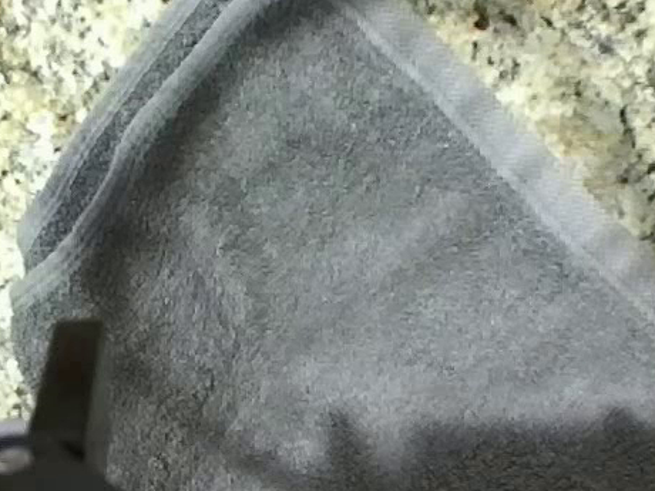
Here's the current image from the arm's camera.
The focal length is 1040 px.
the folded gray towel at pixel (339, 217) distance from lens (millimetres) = 412
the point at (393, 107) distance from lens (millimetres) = 394
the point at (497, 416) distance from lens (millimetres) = 415
